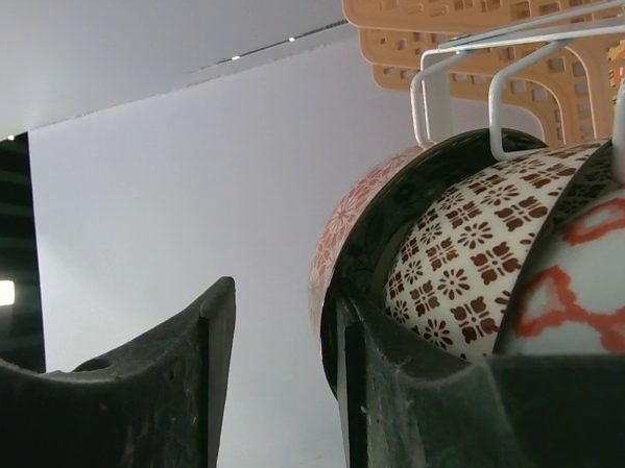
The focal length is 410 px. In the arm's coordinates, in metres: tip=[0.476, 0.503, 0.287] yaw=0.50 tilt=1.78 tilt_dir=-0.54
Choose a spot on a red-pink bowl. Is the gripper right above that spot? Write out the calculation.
Red-pink bowl: at (354, 225)
Spot straight below the gripper: (318, 284)
Offset right in the image ≈ -0.011 m (measured in the arm's xy plane; from this camera angle, the point appears right of the landing spot)
Offset up in the image ≈ -0.018 m (measured in the arm's xy plane; from this camera angle, the point appears above the landing spot)
Image right, in the arm's axes = (cos(yaw), sin(yaw)) = (cos(0.50), sin(0.50)) = (0.878, 0.479)
Image up, in the arm's axes = (-sin(yaw), cos(yaw)) = (-0.479, 0.878)
Move = offset right × image right + offset up × image up = -0.011 × (0.878, 0.479) + (-0.018) × (-0.479, 0.878) = (-0.001, -0.021) m
New position = tip + move = (0.476, 0.503) + (-0.001, -0.021) = (0.475, 0.482) m
Length of the move = √((-0.001)² + (-0.021)²) = 0.021 m
Lined up (within 0.02 m)? 0.021 ≥ 0.02, so no
